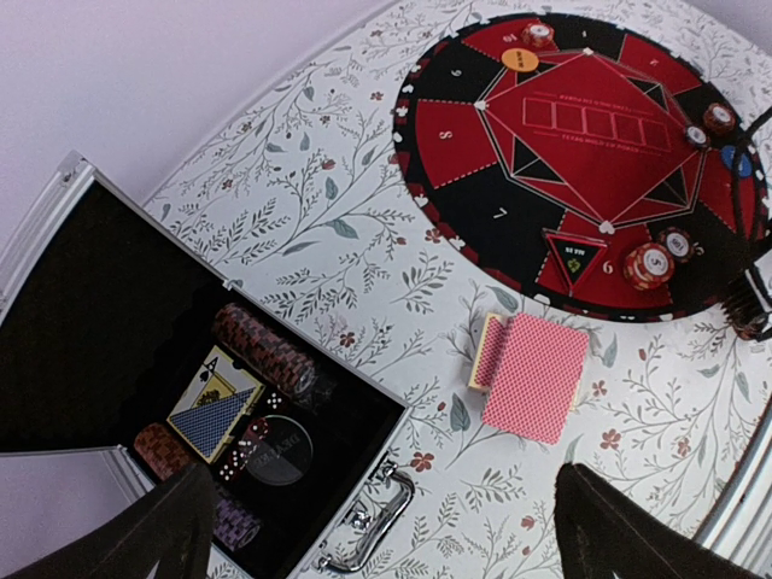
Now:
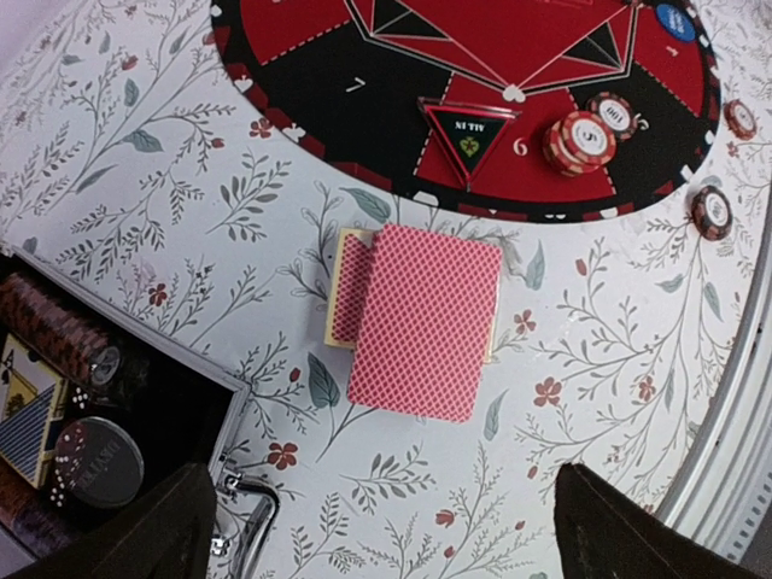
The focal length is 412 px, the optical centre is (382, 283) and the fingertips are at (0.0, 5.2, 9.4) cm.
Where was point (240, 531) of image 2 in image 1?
[375, 515]
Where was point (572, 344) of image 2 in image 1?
[631, 407]
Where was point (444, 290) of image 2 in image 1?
[550, 359]
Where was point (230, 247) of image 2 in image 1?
[407, 315]
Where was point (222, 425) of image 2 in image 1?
[393, 428]
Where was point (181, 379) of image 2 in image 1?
[364, 397]
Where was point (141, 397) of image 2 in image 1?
[324, 408]
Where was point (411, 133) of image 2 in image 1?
[536, 252]
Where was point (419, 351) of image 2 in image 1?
[530, 395]
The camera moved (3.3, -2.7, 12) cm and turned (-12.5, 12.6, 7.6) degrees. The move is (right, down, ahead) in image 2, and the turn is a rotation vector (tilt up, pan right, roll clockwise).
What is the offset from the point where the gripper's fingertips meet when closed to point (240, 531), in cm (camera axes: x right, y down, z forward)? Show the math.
Same point in image 1: (375, 515)
Lens distortion: too large to triangulate
Depth ≈ 21.2 cm
Right of the camera ≈ -8.8 cm
Down from the camera ≈ 15.3 cm
From the fingertips = (right, down, depth) − fingertips = (-8.8, 15.3, 21.2) − (0.0, 5.2, 9.4) = (-8.8, 10.1, 11.8) cm
Between the fingers? no
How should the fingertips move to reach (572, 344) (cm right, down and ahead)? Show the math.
Same point in image 1: (631, 407)
Lens distortion: too large to triangulate
Depth ≈ 23.5 cm
Right of the camera ≈ 11.8 cm
Down from the camera ≈ 3.8 cm
From the fingertips = (right, down, depth) − fingertips = (11.8, 3.8, 23.5) − (0.0, 5.2, 9.4) = (11.8, -1.4, 14.1) cm
Between the fingers? no
